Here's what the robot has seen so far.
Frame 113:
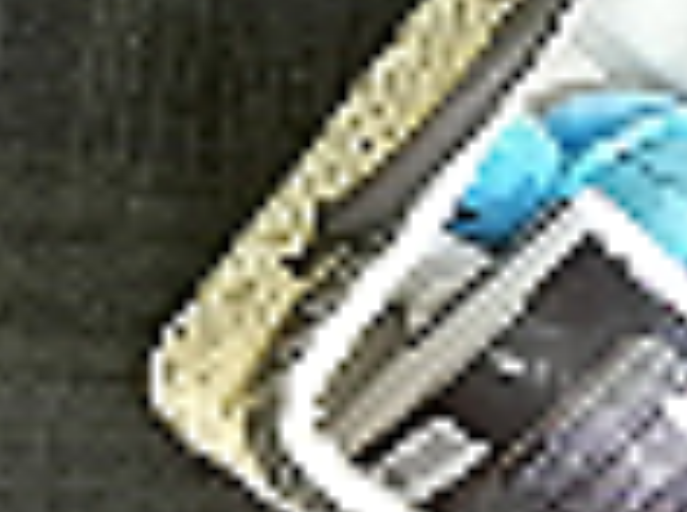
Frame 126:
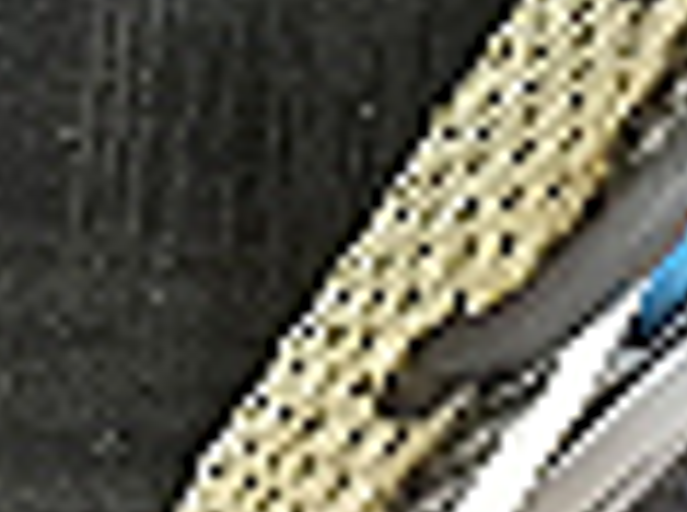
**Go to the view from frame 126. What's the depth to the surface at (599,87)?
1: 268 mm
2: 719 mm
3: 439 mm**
1: 268 mm

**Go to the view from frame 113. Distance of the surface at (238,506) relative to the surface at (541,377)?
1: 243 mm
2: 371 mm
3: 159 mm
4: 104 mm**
3: 159 mm

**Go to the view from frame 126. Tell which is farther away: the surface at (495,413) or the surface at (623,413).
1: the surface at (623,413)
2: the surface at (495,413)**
1: the surface at (623,413)

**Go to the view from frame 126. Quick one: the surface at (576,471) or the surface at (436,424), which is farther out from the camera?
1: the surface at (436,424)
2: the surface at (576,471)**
2: the surface at (576,471)

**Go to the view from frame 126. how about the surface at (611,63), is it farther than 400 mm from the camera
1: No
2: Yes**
1: No

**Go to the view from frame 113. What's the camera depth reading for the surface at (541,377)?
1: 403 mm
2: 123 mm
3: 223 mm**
1: 403 mm

